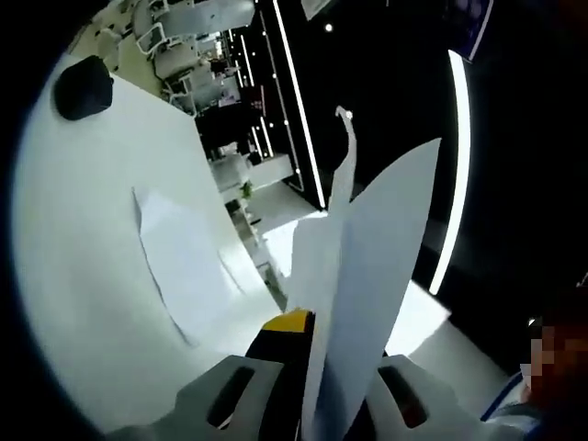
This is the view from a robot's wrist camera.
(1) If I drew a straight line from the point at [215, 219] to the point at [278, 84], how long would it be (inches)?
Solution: The distance is about 207.0 in.
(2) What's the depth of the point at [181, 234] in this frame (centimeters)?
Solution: It's roughly 27.8 cm from the lens.
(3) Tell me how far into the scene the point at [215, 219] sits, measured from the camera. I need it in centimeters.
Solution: 61.5 cm from the camera.
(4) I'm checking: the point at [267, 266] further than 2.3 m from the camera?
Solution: yep
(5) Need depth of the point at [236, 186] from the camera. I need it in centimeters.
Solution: 245.4 cm, roughly.
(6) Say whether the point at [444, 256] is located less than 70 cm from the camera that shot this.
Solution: nope
